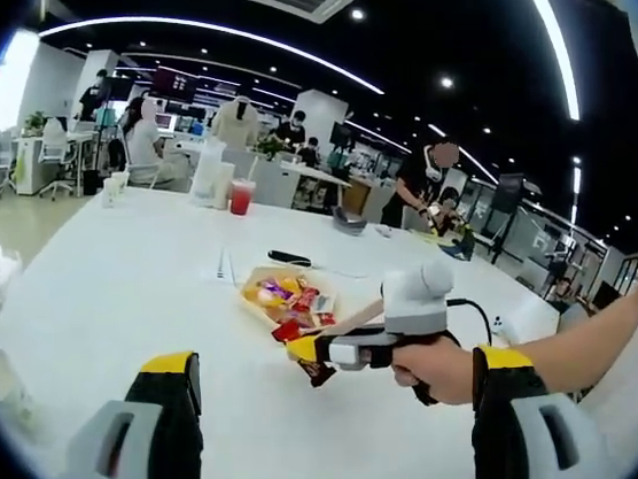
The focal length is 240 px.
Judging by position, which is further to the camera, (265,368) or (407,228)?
(407,228)

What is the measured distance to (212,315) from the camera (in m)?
0.381

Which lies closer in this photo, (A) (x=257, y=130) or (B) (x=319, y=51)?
(A) (x=257, y=130)

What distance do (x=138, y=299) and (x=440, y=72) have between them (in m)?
4.133

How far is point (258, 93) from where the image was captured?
18.188 ft

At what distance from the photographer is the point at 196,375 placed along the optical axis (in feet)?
0.308

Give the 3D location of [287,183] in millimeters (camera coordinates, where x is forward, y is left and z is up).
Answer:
(2911, 391, 688)

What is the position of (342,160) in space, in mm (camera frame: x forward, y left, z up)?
(4058, -400, 1379)

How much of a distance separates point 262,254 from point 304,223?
0.395 meters

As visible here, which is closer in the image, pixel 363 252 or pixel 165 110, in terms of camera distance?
pixel 363 252

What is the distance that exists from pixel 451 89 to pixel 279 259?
13.463 feet

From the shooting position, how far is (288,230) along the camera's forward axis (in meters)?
0.890

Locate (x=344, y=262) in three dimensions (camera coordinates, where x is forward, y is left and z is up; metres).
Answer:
(0.768, -0.082, -0.073)

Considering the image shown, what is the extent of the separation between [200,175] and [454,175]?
5998 mm

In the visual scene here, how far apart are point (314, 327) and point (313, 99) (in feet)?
19.571

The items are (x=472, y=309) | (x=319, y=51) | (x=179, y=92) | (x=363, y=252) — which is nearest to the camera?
(x=472, y=309)

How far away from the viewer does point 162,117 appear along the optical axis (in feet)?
6.787

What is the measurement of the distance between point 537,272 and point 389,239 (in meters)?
4.572

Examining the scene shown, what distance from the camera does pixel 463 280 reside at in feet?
3.178

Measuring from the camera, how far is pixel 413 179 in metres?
1.629

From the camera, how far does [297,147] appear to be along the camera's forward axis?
13.274 ft

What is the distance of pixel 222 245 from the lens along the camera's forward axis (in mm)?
625

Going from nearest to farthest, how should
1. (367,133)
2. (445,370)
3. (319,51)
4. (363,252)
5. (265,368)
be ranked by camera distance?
(445,370) < (265,368) < (363,252) < (319,51) < (367,133)
